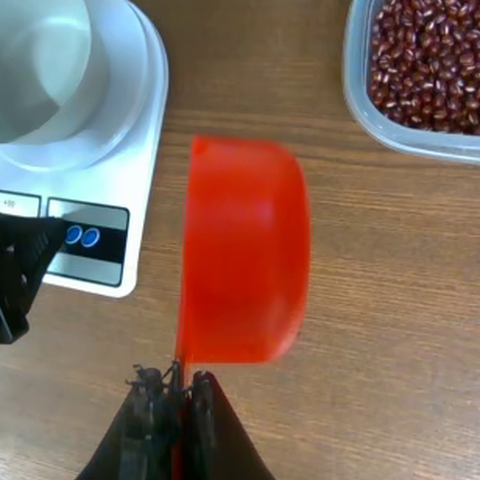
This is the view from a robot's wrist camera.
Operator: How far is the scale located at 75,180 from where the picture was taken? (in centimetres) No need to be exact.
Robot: Approximately 37 cm
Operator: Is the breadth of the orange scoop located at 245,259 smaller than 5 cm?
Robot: Yes
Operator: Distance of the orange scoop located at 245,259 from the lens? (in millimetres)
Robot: Approximately 94 mm
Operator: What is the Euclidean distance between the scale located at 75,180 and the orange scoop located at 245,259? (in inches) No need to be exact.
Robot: Approximately 11 in
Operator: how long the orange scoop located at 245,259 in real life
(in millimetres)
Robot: Approximately 45 mm
